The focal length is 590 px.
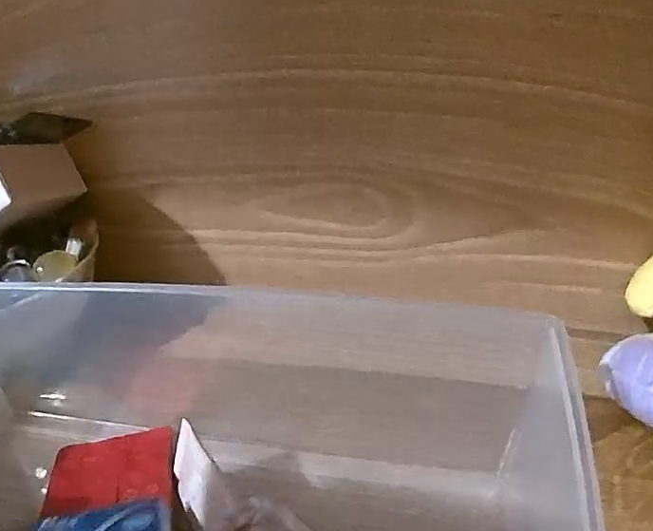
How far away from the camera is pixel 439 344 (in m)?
0.196

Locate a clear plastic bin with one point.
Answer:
(267,302)

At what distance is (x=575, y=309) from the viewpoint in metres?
0.298

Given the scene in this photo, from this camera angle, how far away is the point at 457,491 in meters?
0.214

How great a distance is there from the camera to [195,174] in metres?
0.306

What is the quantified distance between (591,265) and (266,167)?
17.5cm

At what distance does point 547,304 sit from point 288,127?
0.529 feet

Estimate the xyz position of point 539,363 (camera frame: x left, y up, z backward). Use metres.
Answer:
(-0.073, -0.030, -0.190)

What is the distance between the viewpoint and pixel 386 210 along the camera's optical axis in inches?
11.72

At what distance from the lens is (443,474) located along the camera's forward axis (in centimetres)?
22.0

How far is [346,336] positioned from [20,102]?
0.240 m

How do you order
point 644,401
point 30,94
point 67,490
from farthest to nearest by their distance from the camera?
1. point 30,94
2. point 67,490
3. point 644,401

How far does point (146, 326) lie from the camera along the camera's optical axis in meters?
0.214

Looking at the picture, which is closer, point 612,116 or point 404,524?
point 404,524

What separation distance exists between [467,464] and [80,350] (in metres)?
0.165

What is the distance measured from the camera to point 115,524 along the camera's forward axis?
17.8 centimetres

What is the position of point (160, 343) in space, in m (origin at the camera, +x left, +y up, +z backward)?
(0.063, -0.029, -0.216)

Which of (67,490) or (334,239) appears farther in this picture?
(334,239)

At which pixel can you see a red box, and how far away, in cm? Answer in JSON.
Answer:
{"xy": [115, 464], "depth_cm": 21.4}
